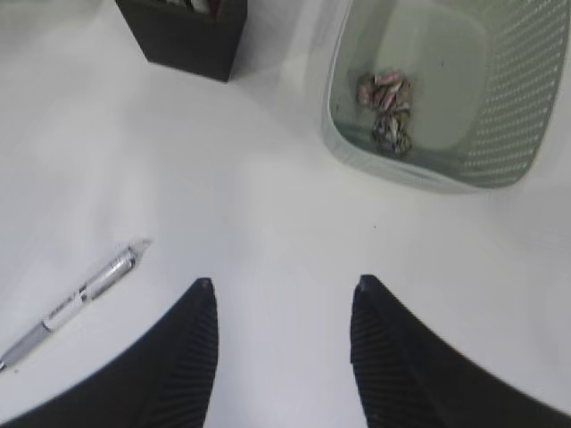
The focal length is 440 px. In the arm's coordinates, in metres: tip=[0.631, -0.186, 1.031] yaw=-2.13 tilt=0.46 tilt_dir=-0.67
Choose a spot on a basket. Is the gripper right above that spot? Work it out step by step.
Basket: pixel (500, 108)
Spot straight below the gripper: (261, 236)
Error right in the image ≈ 0.195 m
Error up in the image ≈ 0.103 m
Image right, in the arm's axes = (cos(yaw), sin(yaw)) = (cos(-2.13), sin(-2.13)) = (-0.531, -0.848)
Image up, in the arm's axes = (-sin(yaw), cos(yaw)) = (0.848, -0.531)
Move = error right × image right + error up × image up = 0.195 × (-0.531, -0.848) + 0.103 × (0.848, -0.531) = (-0.016, -0.220) m
New position = tip + move = (0.631, -0.186) + (-0.016, -0.220) = (0.615, -0.406) m
Length of the move = √((-0.016)² + (-0.220)²) = 0.221 m
Lined up (within 0.02 m)? 0.221 ≥ 0.02, so no
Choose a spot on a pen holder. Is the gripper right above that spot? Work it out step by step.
Pen holder: pixel (183, 32)
Spot straight below the gripper: (261, 236)
Error right in the image ≈ -0.057 m
Error up in the image ≈ 0.150 m
Image right, in the arm's axes = (cos(yaw), sin(yaw)) = (cos(-2.13), sin(-2.13)) = (-0.531, -0.848)
Image up, in the arm's axes = (-sin(yaw), cos(yaw)) = (0.848, -0.531)
Move = error right × image right + error up × image up = -0.057 × (-0.531, -0.848) + 0.150 × (0.848, -0.531) = (0.157, -0.031) m
New position = tip + move = (0.631, -0.186) + (0.157, -0.031) = (0.788, -0.217) m
Length of the move = √(0.157² + (-0.031)²) = 0.160 m
Lined up (within 0.02 m)? 0.160 ≥ 0.02, so no
